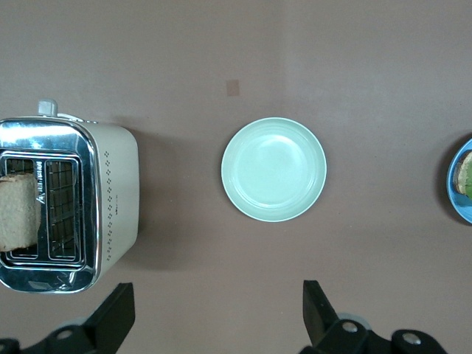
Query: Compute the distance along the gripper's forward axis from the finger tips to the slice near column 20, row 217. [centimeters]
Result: Around 21.4 centimeters
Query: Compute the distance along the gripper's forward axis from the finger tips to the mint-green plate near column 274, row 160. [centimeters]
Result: Around 39.5 centimeters
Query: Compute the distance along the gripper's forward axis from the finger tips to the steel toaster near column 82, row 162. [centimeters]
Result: Around 21.8 centimeters
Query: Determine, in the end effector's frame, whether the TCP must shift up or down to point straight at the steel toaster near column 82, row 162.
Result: Up
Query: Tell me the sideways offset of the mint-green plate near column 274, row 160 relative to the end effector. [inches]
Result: Right 3.1 inches
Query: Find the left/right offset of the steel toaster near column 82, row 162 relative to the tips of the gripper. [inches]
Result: Left 7.7 inches
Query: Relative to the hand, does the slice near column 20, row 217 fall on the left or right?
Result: Left
